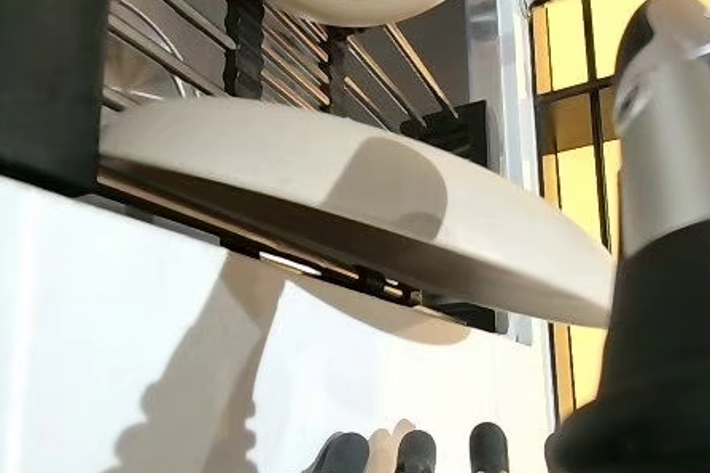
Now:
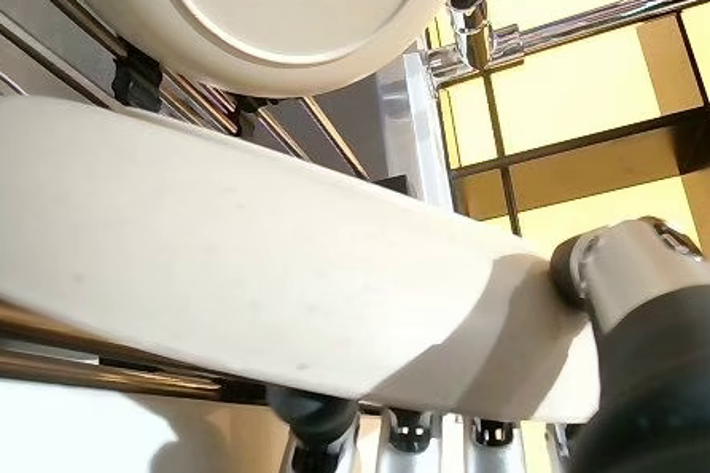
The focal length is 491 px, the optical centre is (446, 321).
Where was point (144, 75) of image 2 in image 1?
[249, 11]
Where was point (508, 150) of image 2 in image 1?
[600, 73]
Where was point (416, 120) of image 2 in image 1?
[503, 43]
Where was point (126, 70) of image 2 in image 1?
[235, 8]
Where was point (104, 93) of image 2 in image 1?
[218, 30]
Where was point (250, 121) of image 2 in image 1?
[340, 49]
